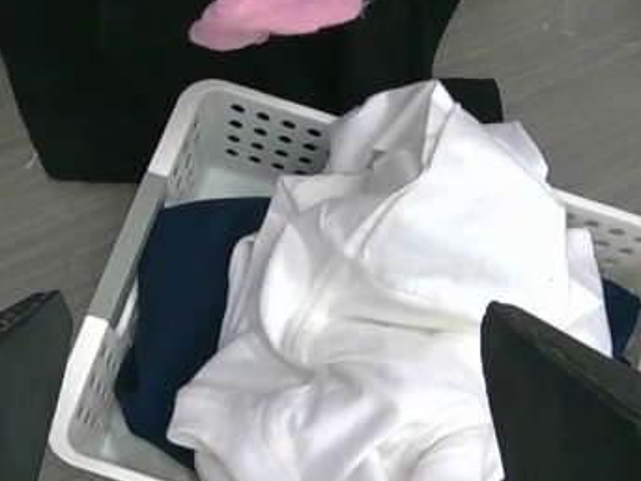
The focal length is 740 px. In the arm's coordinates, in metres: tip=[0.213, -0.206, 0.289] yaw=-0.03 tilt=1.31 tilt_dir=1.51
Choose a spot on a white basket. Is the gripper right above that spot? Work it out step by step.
White basket: pixel (107, 341)
Where the gripper would land: (228, 443)
Error right in the image ≈ -0.059 m
Error up in the image ≈ 0.050 m
Image right, in the arm's axes = (cos(yaw), sin(yaw)) = (cos(-0.03), sin(-0.03)) = (1.000, -0.030)
Image up, in the arm's axes = (-sin(yaw), cos(yaw)) = (0.030, 1.000)
Move = error right × image right + error up × image up = -0.059 × (1.000, -0.030) + 0.050 × (0.030, 1.000) = (-0.057, 0.052) m
Target = tip + move = (0.213, -0.206) + (-0.057, 0.052) = (0.156, -0.154) m
Length of the move = √((-0.057)² + 0.052²) = 0.077 m
Lined up (within 0.02 m)? 0.077 ≥ 0.02, so no
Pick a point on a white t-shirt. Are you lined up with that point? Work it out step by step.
White t-shirt: pixel (397, 322)
Where the gripper would land: (228, 443)
Error right in the image ≈ 0.071 m
Error up in the image ≈ 0.052 m
Image right, in the arm's axes = (cos(yaw), sin(yaw)) = (cos(-0.03), sin(-0.03)) = (1.000, -0.030)
Image up, in the arm's axes = (-sin(yaw), cos(yaw)) = (0.030, 1.000)
Move = error right × image right + error up × image up = 0.071 × (1.000, -0.030) + 0.052 × (0.030, 1.000) = (0.073, 0.050) m
Target = tip + move = (0.213, -0.206) + (0.073, 0.050) = (0.286, -0.156) m
Length of the move = √(0.073² + 0.050²) = 0.088 m
Lined up (within 0.02 m)? 0.088 ≥ 0.02, so no
